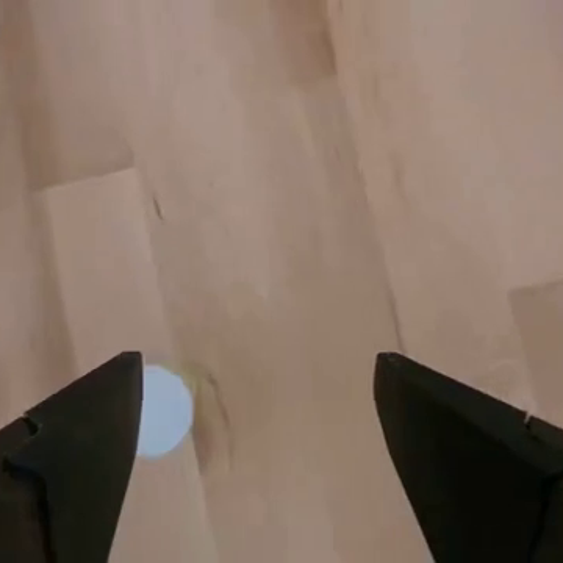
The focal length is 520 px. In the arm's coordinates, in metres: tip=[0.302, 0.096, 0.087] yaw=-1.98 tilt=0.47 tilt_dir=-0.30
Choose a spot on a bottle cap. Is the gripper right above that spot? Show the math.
Bottle cap: at (163, 410)
Spot straight below the gripper: (257, 355)
Error right in the picture ~ -0.029 m
Error up in the picture ~ -0.014 m
Picture right, in the arm's axes = (cos(yaw), sin(yaw)) = (cos(-1.98), sin(-1.98)) = (-0.398, -0.917)
Picture up, in the arm's axes = (-sin(yaw), cos(yaw)) = (0.917, -0.398)
Move = error right * picture right + error up * picture up = -0.029 * (-0.398, -0.917) + (-0.014) * (0.917, -0.398) = (-0.001, 0.032) m
Goal = tip + move = (0.302, 0.096) + (-0.001, 0.032) = (0.301, 0.128) m
Distance to move = sqrt((-0.001)**2 + 0.032**2) = 0.032 m
Lined up (within 0.02 m)? 0.032 >= 0.02, so no
